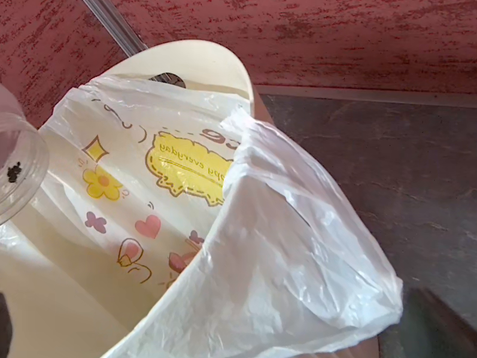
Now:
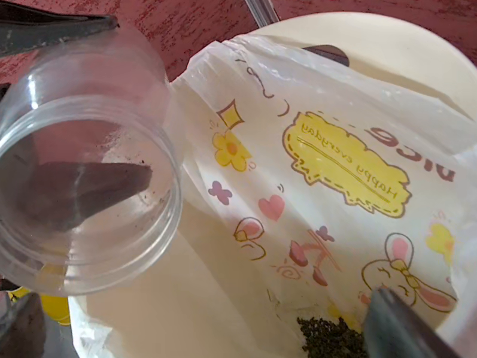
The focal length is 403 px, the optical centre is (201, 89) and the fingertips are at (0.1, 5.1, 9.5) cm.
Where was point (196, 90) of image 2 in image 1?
[60, 134]
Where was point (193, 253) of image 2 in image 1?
[83, 291]
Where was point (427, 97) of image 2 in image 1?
[231, 95]
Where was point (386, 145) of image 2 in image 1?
[218, 143]
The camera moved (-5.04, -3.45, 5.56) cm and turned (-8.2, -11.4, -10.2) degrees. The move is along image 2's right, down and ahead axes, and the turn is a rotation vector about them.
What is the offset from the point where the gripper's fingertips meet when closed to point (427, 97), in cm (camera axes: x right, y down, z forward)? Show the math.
Match in image 1: (231, 95)
Lens distortion: small
Corrected for the turn = (231, 95) rotated by (8.2, 11.4, 10.2) degrees = (318, 49)
Disparity in x = 318 − 427 = -109 px
Pixels from centre = 318 − 201 = 117 px
Depth = (focal length × move right − pixels from centre × move ahead) ÷ disparity = (403 × (-5.04) − 117 × 5.56) ÷ (-109) = (-2031.12 − 650.52) ÷ (-109) = -2681.64 ÷ (-109) = 24.6 cm
Right of the camera = (x − centre x) × depth ÷ focal length = (427 − 201) × 24.6 ÷ 403 = 13.8 cm
Down from the camera = (y − centre y) × depth ÷ focal length = (97 − 89) × 24.6 ÷ 403 = 0.5 cm
From the fingertips = (right, down, depth) − fingertips = (13.8, 0.5, 24.6) − (0.1, 5.1, 9.5) = (13.7, -4.6, 15.1) cm
If I closed now, would that point be between the fingertips? no
